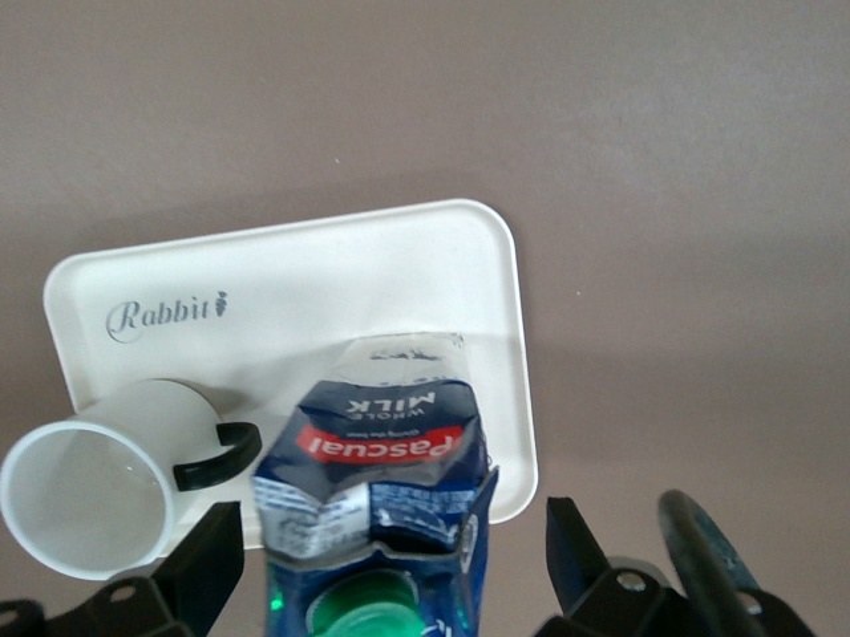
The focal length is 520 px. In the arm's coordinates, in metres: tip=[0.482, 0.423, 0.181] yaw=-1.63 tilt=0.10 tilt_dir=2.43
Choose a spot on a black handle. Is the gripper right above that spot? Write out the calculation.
Black handle: at (241, 437)
Going straight down, the gripper lands at: (394, 507)
Error right in the image ≈ -0.119 m
Error up in the image ≈ -0.047 m (as if seen from straight overhead; perspective puts the point's pixel above the landing spot)
Image right, in the arm's axes = (cos(yaw), sin(yaw)) = (cos(-1.63), sin(-1.63)) = (-0.059, -0.998)
Image up, in the arm's axes = (-sin(yaw), cos(yaw)) = (0.998, -0.059)
Move = error right × image right + error up × image up = -0.119 × (-0.059, -0.998) + (-0.047) × (0.998, -0.059) = (-0.040, 0.122) m
New position = tip + move = (0.482, 0.423) + (-0.040, 0.122) = (0.442, 0.545) m
Length of the move = √((-0.040)² + 0.122²) = 0.128 m
Lined up (within 0.02 m)? 0.128 ≥ 0.02, so no
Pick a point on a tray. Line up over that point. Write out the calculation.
Tray: at (243, 315)
Going straight down, the gripper lands at: (394, 507)
Error right in the image ≈ -0.121 m
Error up in the image ≈ 0.029 m
Image right, in the arm's axes = (cos(yaw), sin(yaw)) = (cos(-1.63), sin(-1.63)) = (-0.059, -0.998)
Image up, in the arm's axes = (-sin(yaw), cos(yaw)) = (0.998, -0.059)
Move = error right × image right + error up × image up = -0.121 × (-0.059, -0.998) + 0.029 × (0.998, -0.059) = (0.036, 0.119) m
New position = tip + move = (0.482, 0.423) + (0.036, 0.119) = (0.518, 0.542) m
Length of the move = √(0.036² + 0.119²) = 0.124 m
Already lined up (within 0.02 m)? 0.124 ≥ 0.02, so no
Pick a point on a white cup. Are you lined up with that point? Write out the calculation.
White cup: at (96, 485)
Going straight down, the gripper lands at: (394, 507)
Error right in the image ≈ -0.208 m
Error up in the image ≈ -0.072 m (as if seen from straight overhead; perspective puts the point's pixel above the landing spot)
Image right, in the arm's axes = (cos(yaw), sin(yaw)) = (cos(-1.63), sin(-1.63)) = (-0.059, -0.998)
Image up, in the arm's axes = (-sin(yaw), cos(yaw)) = (0.998, -0.059)
Move = error right × image right + error up × image up = -0.208 × (-0.059, -0.998) + (-0.072) × (0.998, -0.059) = (-0.060, 0.212) m
New position = tip + move = (0.482, 0.423) + (-0.060, 0.212) = (0.422, 0.635) m
Length of the move = √((-0.060)² + 0.212²) = 0.220 m
Lined up (within 0.02 m)? 0.220 ≥ 0.02, so no
